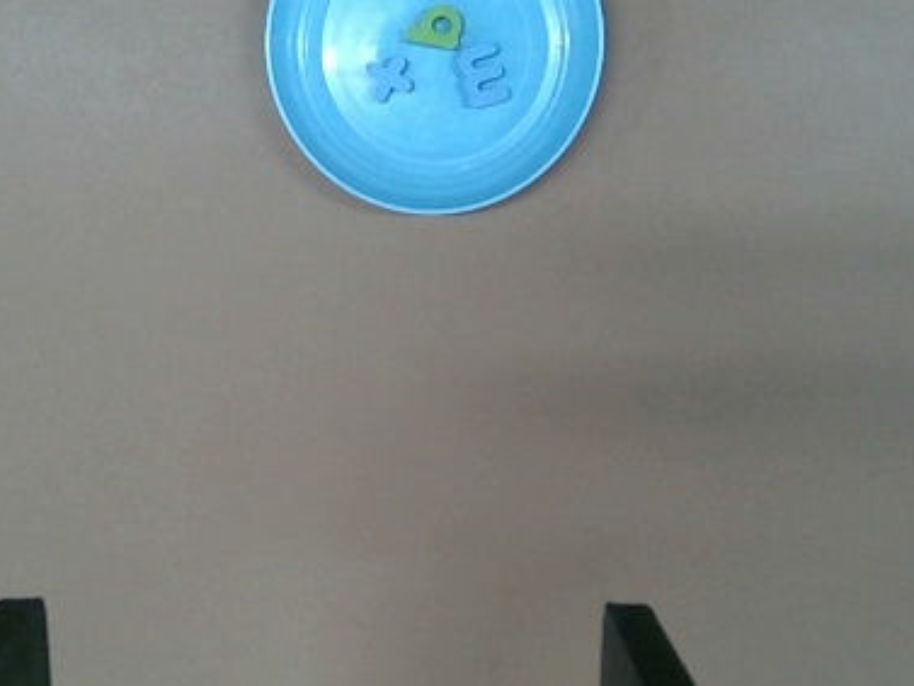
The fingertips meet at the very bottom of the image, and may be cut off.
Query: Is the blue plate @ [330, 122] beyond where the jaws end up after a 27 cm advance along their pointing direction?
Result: yes
